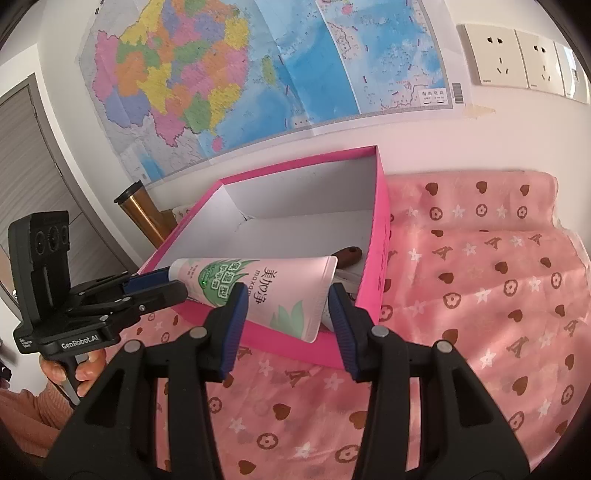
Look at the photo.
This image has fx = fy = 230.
Of the brass-coloured cylinder at column 140, row 211 and the surface at column 439, row 129, the lower depth value goes to the surface at column 439, row 129.
Of the surface at column 431, row 273 and the surface at column 436, row 193, the lower depth value goes to the surface at column 431, row 273.
Of the surface at column 430, row 223 and the surface at column 370, row 333, the lower depth value goes to the surface at column 370, row 333.
Of the surface at column 277, row 389 and the surface at column 284, row 99, the lower depth value goes to the surface at column 277, row 389.
The vector from the surface at column 370, row 333 to the brass-coloured cylinder at column 140, row 211 has a length of five hundred fifty-six millimetres.
